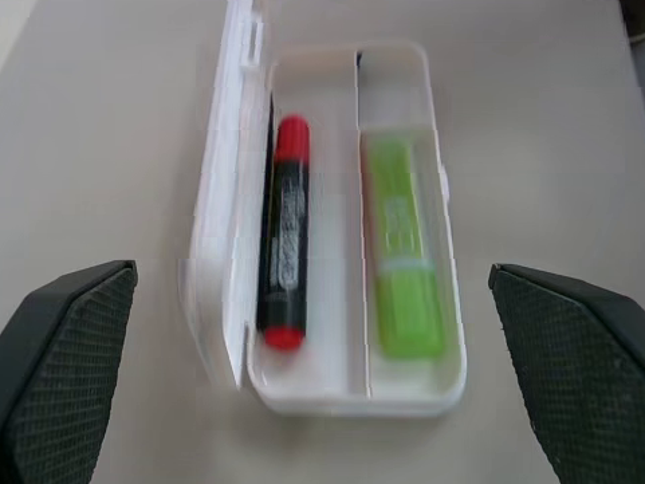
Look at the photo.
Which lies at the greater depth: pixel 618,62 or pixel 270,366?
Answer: pixel 618,62
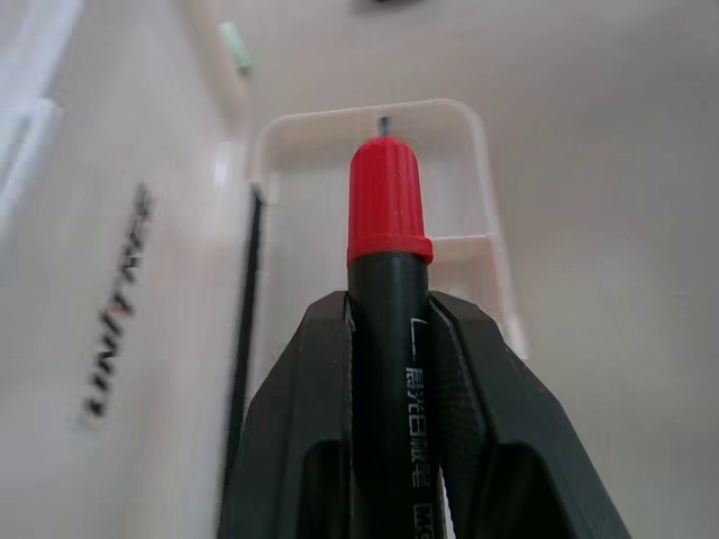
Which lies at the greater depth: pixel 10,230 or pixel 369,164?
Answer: pixel 369,164
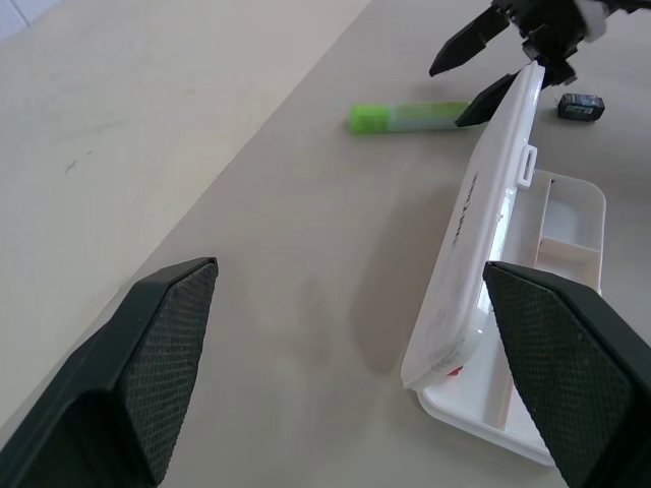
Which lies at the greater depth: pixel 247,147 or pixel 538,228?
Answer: pixel 247,147
